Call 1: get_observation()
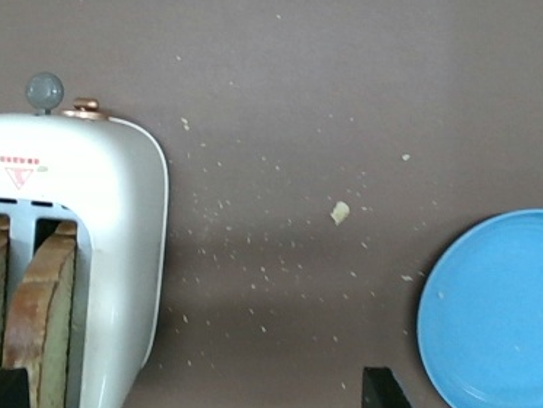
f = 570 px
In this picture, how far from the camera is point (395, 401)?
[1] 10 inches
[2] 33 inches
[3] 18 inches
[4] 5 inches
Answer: [4] 5 inches
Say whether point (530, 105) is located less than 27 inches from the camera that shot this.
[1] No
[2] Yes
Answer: [2] Yes
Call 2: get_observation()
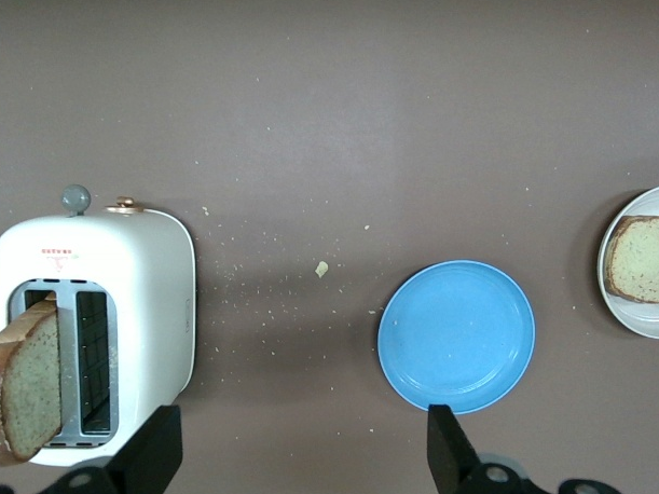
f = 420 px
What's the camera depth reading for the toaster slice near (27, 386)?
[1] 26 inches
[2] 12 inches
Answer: [2] 12 inches
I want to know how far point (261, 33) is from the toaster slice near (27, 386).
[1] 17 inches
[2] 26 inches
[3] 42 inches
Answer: [1] 17 inches
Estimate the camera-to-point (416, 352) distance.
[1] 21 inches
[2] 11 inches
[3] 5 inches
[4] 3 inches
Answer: [1] 21 inches
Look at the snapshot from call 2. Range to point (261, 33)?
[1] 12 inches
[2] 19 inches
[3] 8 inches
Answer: [2] 19 inches
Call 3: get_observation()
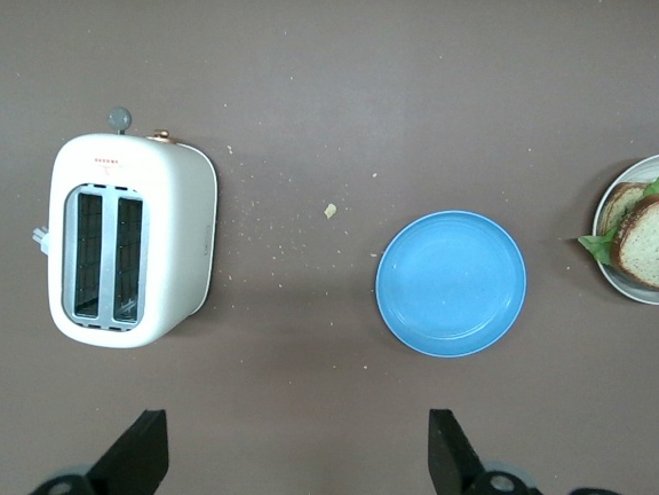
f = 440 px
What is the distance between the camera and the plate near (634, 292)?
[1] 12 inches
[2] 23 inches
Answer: [2] 23 inches
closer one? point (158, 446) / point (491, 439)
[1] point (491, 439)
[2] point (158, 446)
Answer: [2] point (158, 446)
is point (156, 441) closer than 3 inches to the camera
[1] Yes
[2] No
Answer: [2] No
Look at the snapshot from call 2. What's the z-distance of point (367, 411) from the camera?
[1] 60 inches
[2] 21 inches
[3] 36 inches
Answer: [2] 21 inches
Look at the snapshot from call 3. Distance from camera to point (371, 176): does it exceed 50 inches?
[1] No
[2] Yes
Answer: [1] No
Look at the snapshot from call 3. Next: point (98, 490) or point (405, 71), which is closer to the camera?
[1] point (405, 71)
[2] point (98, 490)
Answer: [2] point (98, 490)
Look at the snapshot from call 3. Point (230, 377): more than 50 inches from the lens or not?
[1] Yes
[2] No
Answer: [2] No
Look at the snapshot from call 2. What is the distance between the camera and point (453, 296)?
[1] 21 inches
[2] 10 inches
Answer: [1] 21 inches
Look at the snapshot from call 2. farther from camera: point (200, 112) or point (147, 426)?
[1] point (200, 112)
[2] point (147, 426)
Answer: [1] point (200, 112)
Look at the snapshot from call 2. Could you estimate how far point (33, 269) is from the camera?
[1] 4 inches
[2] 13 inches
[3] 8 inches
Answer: [2] 13 inches
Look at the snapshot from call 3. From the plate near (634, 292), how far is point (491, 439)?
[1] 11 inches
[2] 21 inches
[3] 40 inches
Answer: [1] 11 inches
